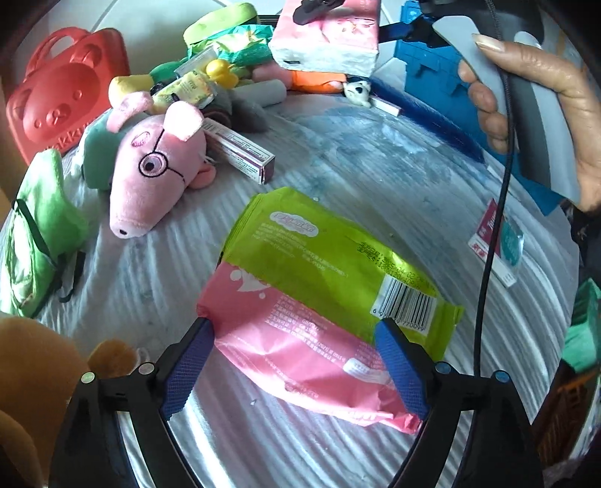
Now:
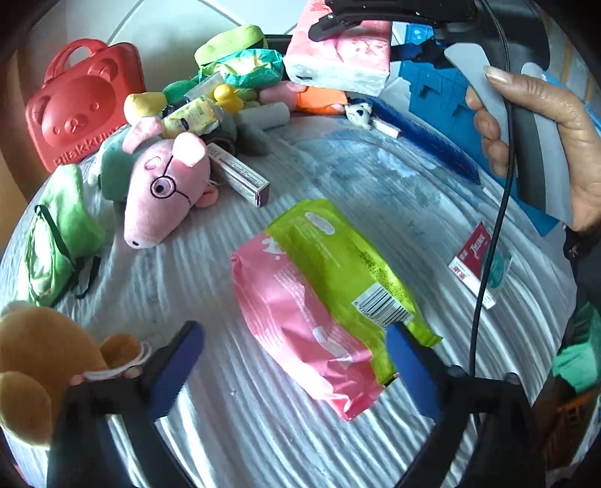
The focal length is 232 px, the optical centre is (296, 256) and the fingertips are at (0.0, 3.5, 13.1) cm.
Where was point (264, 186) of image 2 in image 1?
[269, 160]
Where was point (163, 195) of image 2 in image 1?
[154, 173]
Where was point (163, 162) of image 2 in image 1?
[152, 137]
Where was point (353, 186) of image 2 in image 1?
[362, 161]
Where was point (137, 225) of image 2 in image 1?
[124, 210]
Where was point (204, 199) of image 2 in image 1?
[200, 179]
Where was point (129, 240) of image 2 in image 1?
[115, 229]
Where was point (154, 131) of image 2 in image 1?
[142, 106]
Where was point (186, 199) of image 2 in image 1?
[180, 177]
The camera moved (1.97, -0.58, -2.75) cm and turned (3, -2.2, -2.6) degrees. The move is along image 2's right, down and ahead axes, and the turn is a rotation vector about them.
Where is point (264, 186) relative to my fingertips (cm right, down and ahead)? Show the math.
Same point in image 1: (269, 160)
Lens distortion: small
Corrected for the turn = (269, 160) rotated by (-3, 2.2, 2.6) degrees = (282, 173)
Parallax in x = 282 - 264 = 18 px
Pixels from centre = 282 - 296 = -14 px
Depth = (focal length * move right - pixels from centre * move ahead) / parallax = (232 * 1.97 - (-14) * (-2.75)) / 18 = (457.04 - 38.5) / 18 = 418.54 / 18 = 23.3 cm
Right of the camera ~ -3.3 cm
Down from the camera ~ -7.3 cm
From the fingertips = (right, down, depth) - fingertips = (-3.3, -7.3, 23.3) - (0.0, 3.5, 13.1) = (-3.3, -10.8, 10.2) cm
Would closing now pinch that exact spot? no
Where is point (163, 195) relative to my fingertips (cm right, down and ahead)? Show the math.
Same point in image 1: (154, 173)
Lens distortion: too large to triangulate
Depth by eye ~ 18.7 cm
Right of the camera ~ -12.5 cm
Down from the camera ~ -5.8 cm
From the fingertips = (right, down, depth) - fingertips = (-12.5, -5.8, 18.7) - (0.0, 3.5, 13.1) = (-12.5, -9.3, 5.6) cm
Would closing now pinch that exact spot? no
